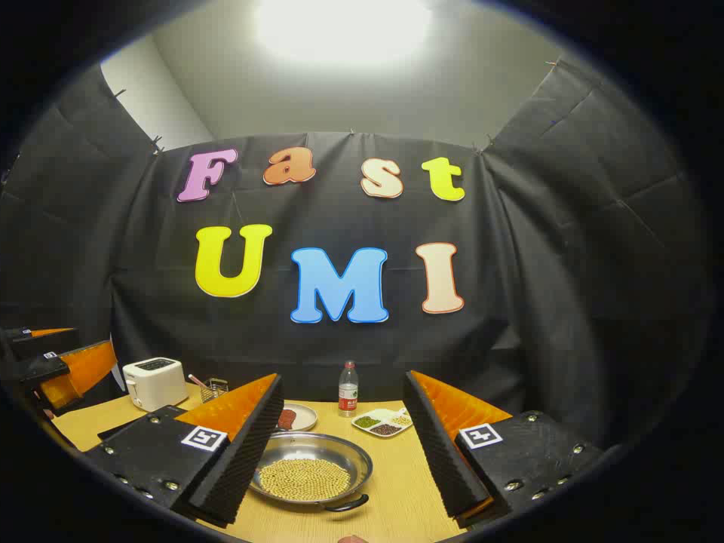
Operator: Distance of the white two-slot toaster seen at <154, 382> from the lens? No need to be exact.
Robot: Roughly 41 centimetres.
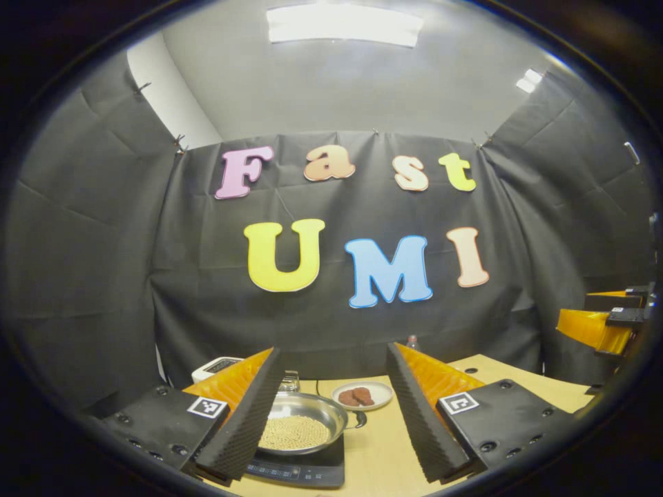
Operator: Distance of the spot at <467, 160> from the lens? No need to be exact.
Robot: Roughly 111 centimetres.
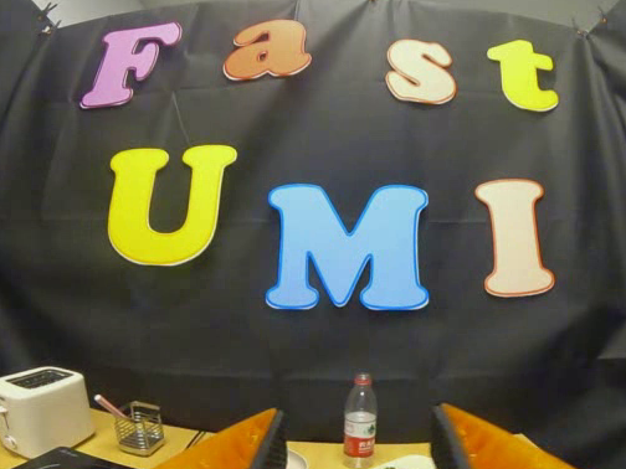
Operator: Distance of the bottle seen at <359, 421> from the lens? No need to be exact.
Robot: Roughly 65 centimetres.
